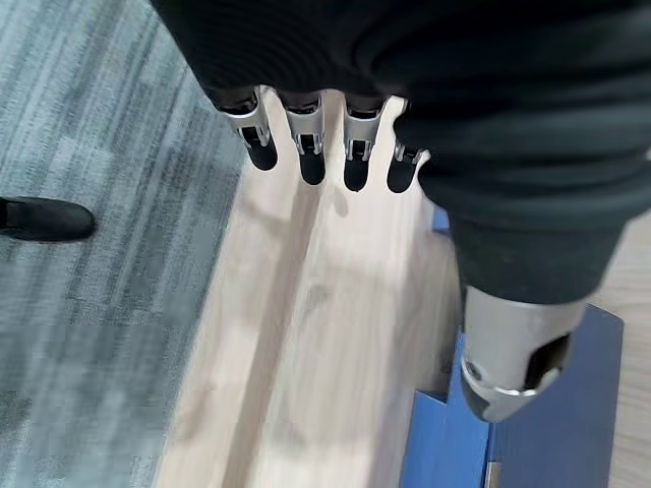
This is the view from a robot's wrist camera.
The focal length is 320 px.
the surface at (566, 351) distance from viewpoint (meters) = 0.07
the surface at (69, 189) distance from lens (meters) = 0.50
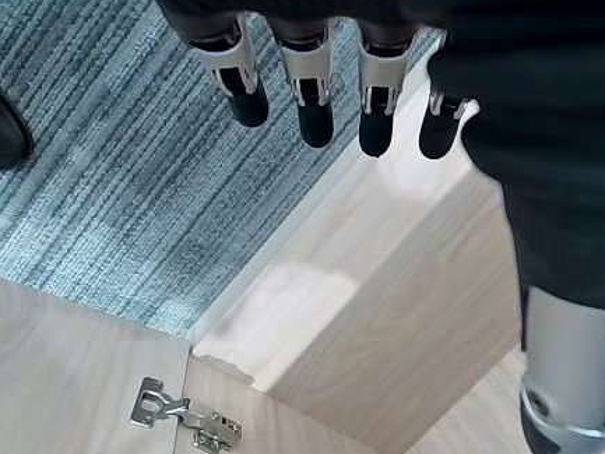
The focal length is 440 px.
the surface at (38, 192) distance from viewpoint (meters) = 0.48
the surface at (178, 151) distance from lens (meters) = 0.47
